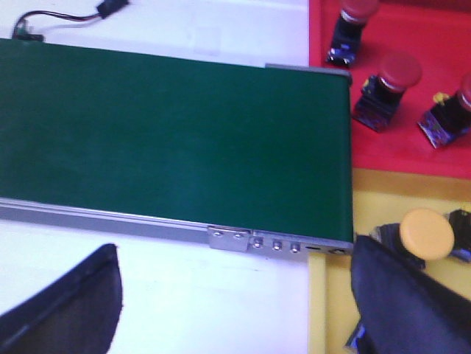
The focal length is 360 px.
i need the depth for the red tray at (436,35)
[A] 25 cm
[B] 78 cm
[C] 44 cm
C
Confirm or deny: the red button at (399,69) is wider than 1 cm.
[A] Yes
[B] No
A
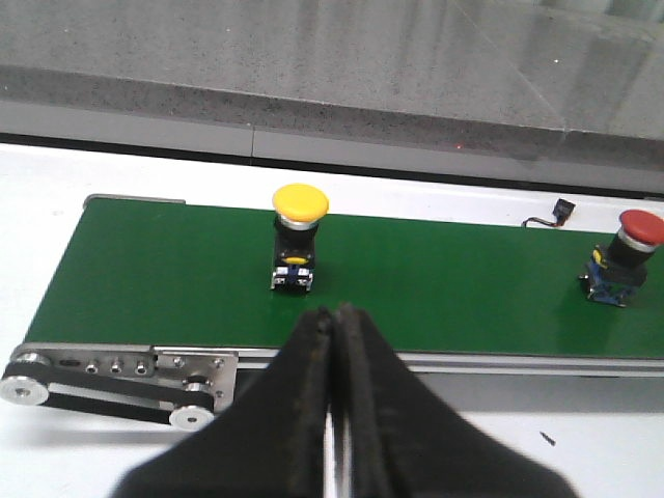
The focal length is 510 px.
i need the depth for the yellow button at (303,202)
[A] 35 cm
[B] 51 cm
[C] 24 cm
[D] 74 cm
A
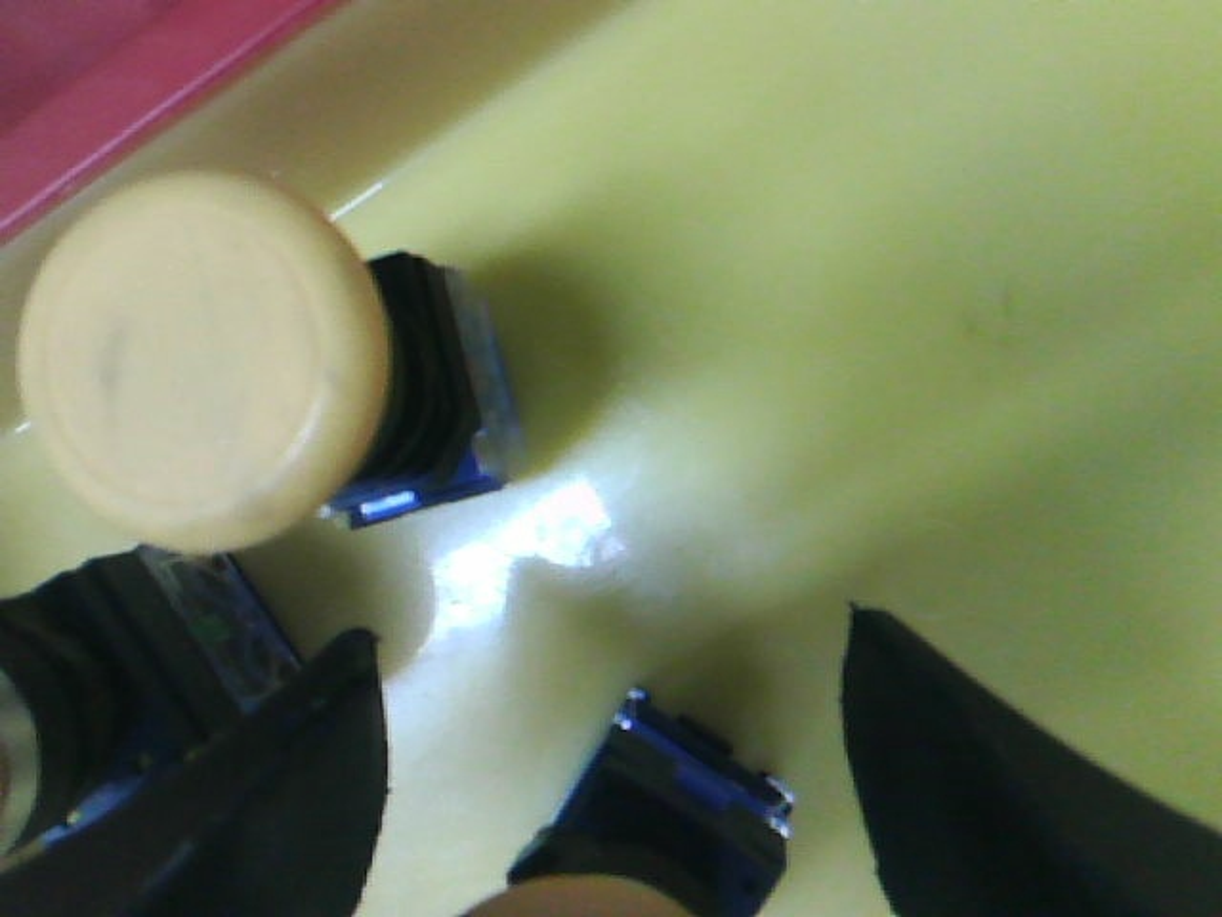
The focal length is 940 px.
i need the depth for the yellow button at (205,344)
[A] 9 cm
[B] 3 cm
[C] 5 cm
A
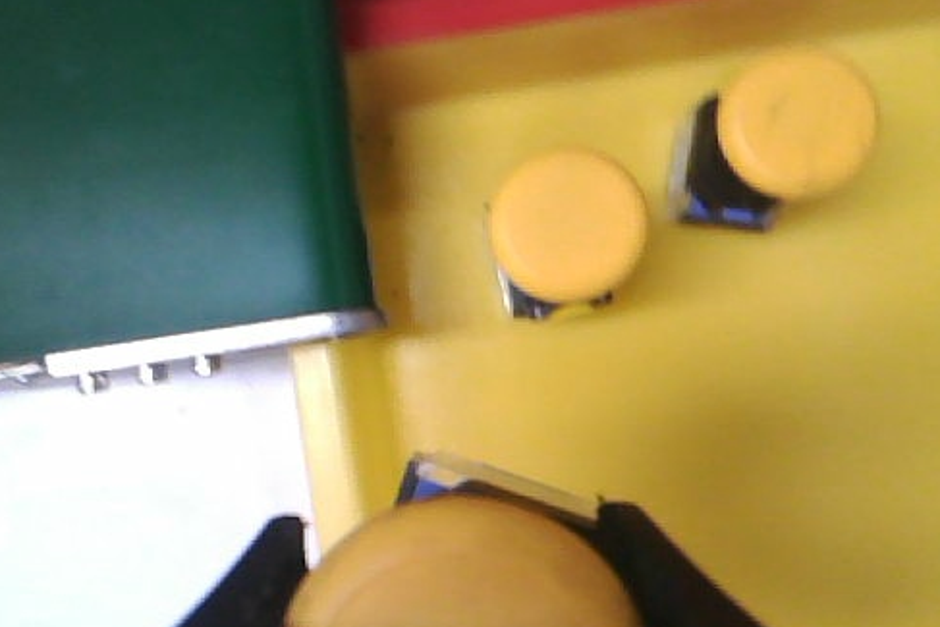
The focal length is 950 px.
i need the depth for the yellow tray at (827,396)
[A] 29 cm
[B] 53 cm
A
